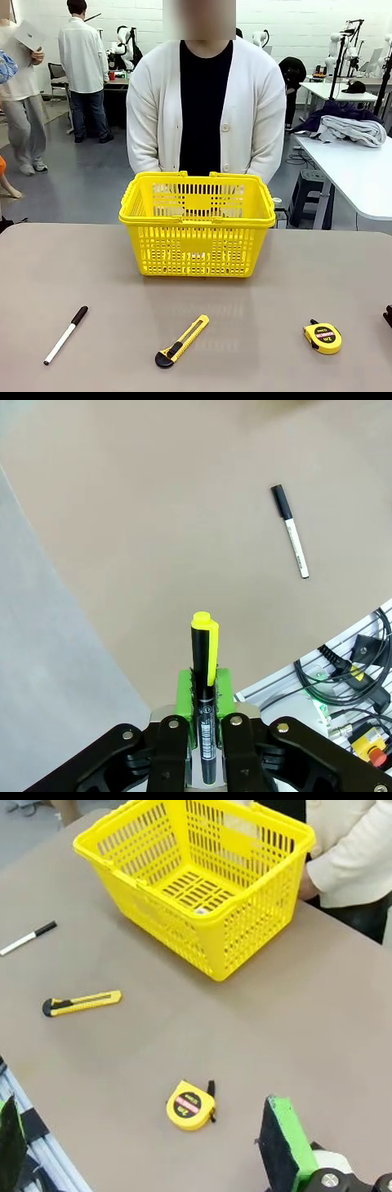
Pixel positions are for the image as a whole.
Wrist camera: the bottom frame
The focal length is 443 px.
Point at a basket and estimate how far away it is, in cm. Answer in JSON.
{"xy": [258, 910], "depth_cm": 62.7}
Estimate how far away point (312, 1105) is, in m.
0.548
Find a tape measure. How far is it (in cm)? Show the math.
Position in the image: (189, 1105)
Edge pixels: (168, 1098), (212, 1119)
Span in pixels = sqrt((212 - 168)**2 + (1119 - 1098)**2) = 49 px
Actual span ~ 6.7 cm
Depth = focal length * actual span / span in pixels = 443 * 6.7 / 49 = 60.6 cm
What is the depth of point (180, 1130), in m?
0.579
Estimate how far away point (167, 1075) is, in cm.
63.8
